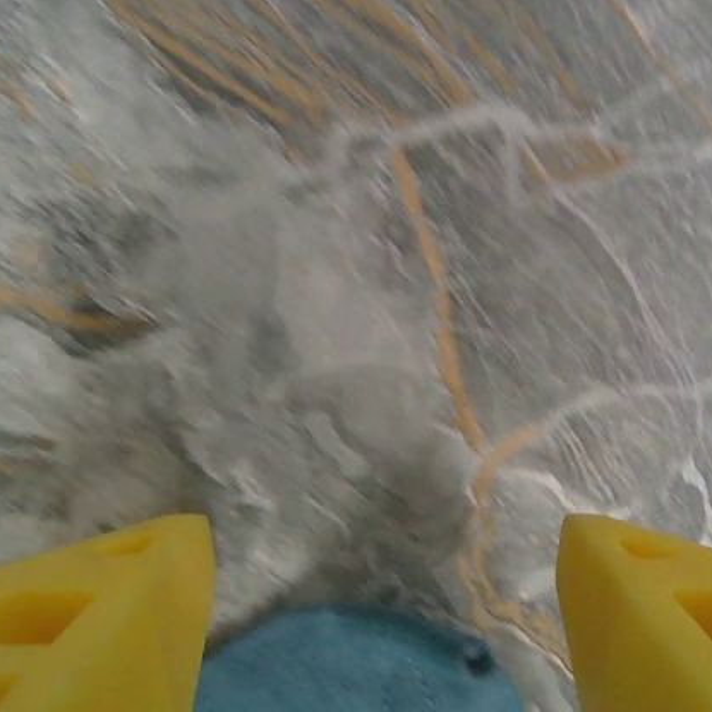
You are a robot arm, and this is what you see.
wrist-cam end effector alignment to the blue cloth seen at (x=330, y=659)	left by 1 centimetre, down by 2 centimetres
